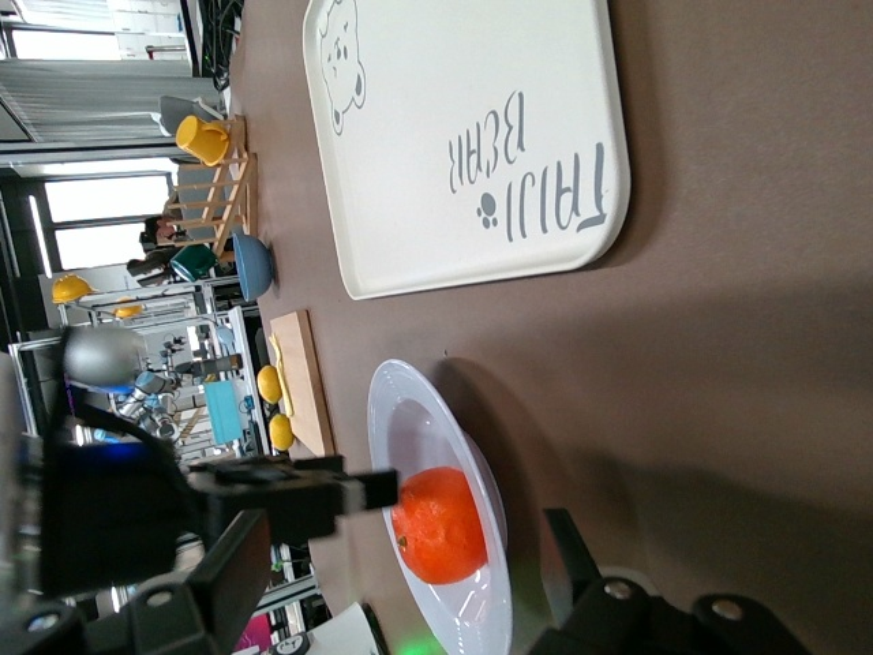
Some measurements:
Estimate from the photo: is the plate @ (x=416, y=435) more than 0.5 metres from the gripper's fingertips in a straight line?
No

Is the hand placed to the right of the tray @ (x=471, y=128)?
No

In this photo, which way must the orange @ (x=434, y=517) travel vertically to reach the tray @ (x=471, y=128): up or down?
Up

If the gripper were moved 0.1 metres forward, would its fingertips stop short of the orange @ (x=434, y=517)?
Yes

